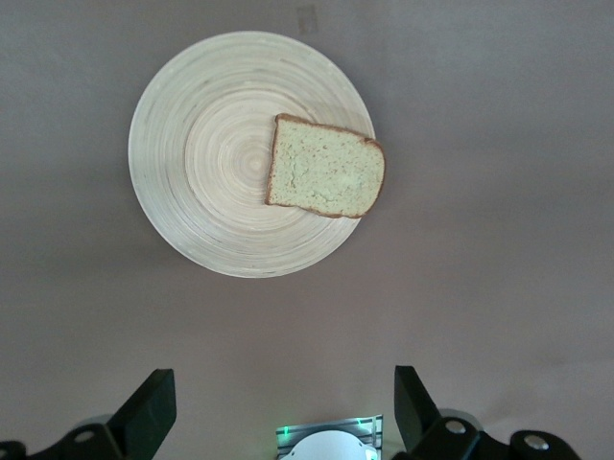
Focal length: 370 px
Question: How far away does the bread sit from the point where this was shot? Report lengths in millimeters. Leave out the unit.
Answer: 462

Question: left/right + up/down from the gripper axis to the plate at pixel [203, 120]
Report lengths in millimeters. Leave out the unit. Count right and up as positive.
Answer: [-121, 177]

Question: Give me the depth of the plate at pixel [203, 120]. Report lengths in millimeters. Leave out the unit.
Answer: 458

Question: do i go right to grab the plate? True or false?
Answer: false

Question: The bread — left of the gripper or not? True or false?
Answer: false

